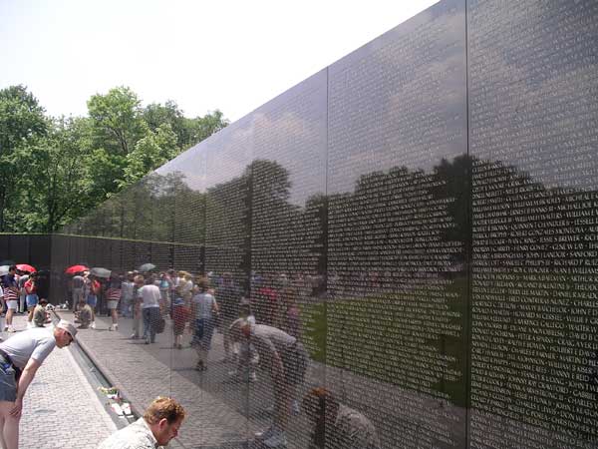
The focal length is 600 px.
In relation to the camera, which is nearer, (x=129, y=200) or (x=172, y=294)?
(x=172, y=294)

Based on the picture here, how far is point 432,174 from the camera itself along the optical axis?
11.9 feet

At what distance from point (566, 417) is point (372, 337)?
60.5 inches

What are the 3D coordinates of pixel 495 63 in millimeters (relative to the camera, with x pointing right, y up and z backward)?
(1075, 879, -3260)

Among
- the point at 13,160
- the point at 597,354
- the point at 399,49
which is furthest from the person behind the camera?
the point at 13,160

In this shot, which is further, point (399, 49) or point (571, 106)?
point (399, 49)

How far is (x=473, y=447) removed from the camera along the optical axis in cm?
314

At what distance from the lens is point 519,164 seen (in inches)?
119

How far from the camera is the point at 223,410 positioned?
6.67 m

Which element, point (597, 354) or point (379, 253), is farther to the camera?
point (379, 253)

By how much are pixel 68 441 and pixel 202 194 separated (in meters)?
3.86

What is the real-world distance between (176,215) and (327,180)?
4.68 m

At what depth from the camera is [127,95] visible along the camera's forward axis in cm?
5128

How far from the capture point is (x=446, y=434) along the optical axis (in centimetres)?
331

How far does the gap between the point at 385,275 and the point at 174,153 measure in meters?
43.7

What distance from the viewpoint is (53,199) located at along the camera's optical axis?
51.1 metres

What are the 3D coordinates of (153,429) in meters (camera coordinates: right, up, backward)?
(-1.03, -1.46, -4.24)

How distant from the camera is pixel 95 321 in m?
16.3

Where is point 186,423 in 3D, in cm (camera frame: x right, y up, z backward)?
(-145, -256, -770)

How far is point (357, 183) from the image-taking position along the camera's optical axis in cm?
446

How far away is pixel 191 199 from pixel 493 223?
598cm

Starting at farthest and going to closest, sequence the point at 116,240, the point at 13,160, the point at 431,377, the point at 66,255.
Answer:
the point at 13,160 → the point at 66,255 → the point at 116,240 → the point at 431,377

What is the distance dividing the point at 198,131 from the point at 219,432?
6282 cm
